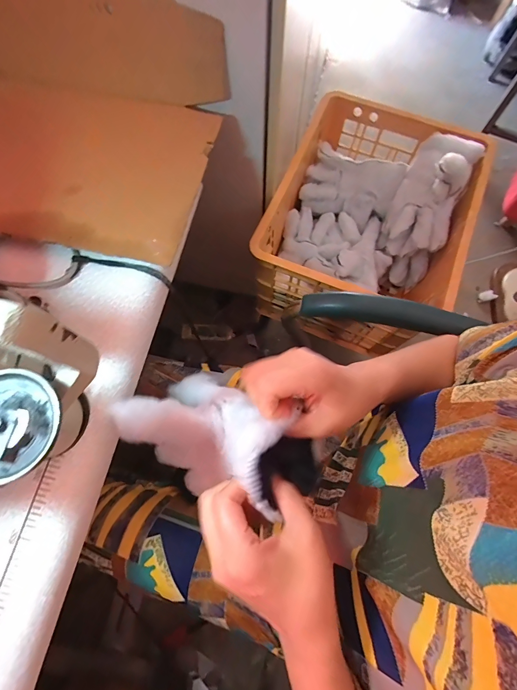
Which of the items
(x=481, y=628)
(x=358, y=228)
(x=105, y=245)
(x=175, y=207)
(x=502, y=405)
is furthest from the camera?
(x=358, y=228)

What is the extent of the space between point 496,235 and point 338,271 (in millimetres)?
946

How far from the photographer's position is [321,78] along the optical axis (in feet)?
5.161

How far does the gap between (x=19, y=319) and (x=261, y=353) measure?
0.972m

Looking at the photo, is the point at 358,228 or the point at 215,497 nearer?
the point at 215,497

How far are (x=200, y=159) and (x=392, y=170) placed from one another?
50.3 cm

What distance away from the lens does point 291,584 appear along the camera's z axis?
21.3 centimetres

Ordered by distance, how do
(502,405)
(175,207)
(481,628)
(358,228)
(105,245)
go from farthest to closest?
1. (358,228)
2. (175,207)
3. (105,245)
4. (502,405)
5. (481,628)

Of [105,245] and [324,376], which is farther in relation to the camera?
[105,245]

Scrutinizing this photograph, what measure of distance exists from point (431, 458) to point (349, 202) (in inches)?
25.87

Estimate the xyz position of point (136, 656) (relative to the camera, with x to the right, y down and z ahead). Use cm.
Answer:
(-31.3, 79.4, 84.0)

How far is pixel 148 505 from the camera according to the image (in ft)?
1.516

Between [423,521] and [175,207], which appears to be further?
[175,207]

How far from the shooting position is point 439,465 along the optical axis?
249mm

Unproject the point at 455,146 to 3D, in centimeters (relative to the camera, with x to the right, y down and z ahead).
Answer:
(39.5, -39.8, 66.1)

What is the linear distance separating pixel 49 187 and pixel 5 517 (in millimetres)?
345

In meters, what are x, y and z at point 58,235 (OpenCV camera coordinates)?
(-0.212, -0.116, 0.349)

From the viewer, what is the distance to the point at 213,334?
3.538 ft

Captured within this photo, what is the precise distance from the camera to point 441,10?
5.702ft

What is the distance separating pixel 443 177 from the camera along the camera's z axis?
587 millimetres

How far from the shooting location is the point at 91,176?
38.1 cm

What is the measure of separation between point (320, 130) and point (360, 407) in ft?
2.535

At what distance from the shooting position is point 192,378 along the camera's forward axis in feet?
1.278
